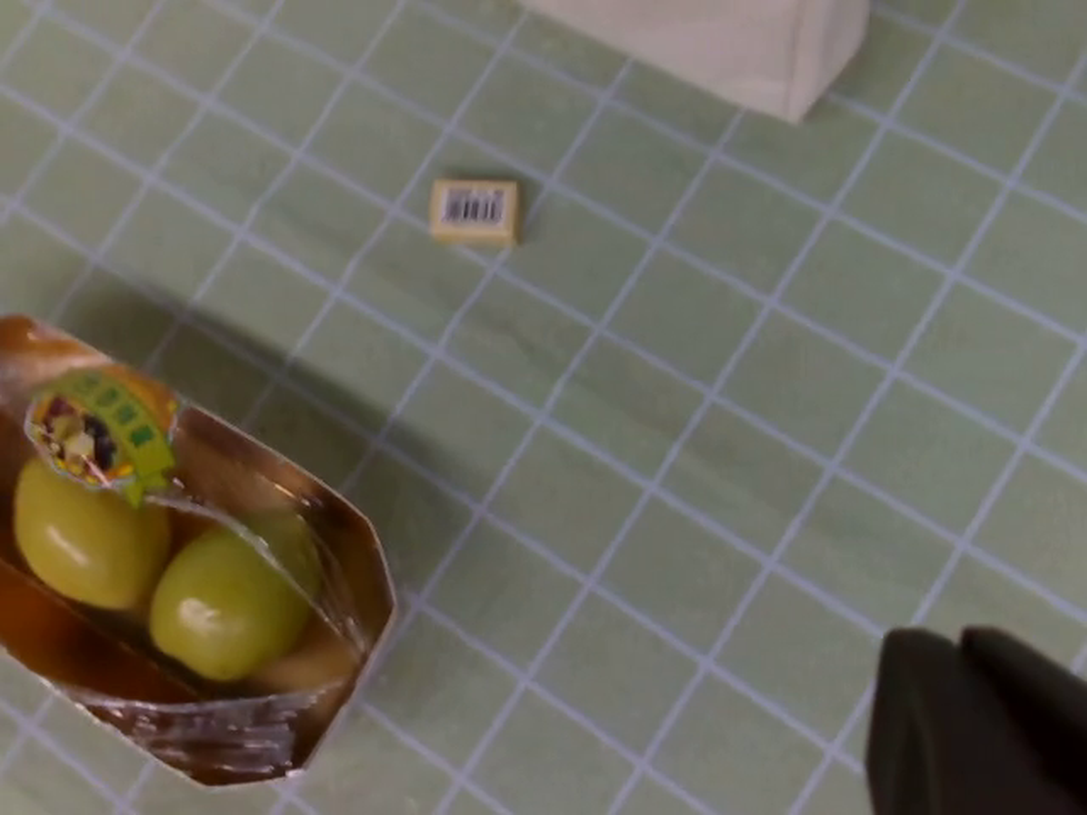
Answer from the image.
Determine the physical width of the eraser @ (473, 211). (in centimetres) ~3.4 cm.
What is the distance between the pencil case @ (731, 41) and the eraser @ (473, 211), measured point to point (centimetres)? ~11.2 cm.
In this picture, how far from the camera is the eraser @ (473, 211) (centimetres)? ~39.0 cm.
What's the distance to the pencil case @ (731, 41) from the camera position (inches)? ~13.1 in.
